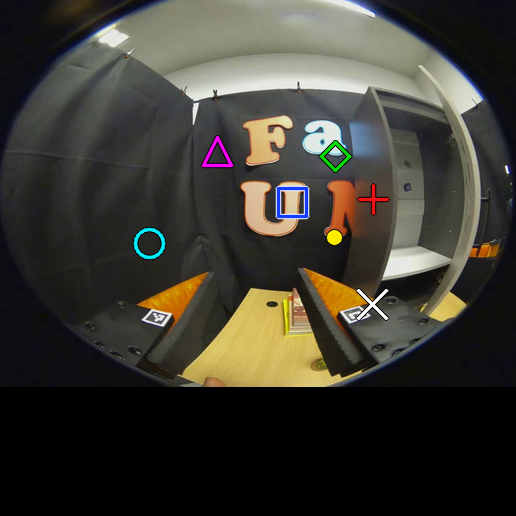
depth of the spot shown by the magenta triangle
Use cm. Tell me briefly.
97.7 centimeters or so.

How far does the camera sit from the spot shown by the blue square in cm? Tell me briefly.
The camera is 84.6 centimeters from the spot shown by the blue square.

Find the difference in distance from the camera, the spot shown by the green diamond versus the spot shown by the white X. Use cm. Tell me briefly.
I'd say 73.6 centimeters.

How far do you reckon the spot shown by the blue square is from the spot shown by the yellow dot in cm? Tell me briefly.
29.7 centimeters or so.

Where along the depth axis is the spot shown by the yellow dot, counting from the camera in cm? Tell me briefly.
77.4 centimeters or so.

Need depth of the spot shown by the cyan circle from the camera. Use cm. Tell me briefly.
Approximately 57.8 centimeters.

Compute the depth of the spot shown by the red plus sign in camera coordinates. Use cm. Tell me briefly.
Roughly 45.9 centimeters.

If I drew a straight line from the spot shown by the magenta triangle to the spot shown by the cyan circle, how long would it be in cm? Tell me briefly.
It's about 68.6 centimeters.

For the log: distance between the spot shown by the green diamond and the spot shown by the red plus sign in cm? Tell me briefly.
That's roughly 41.6 centimeters.

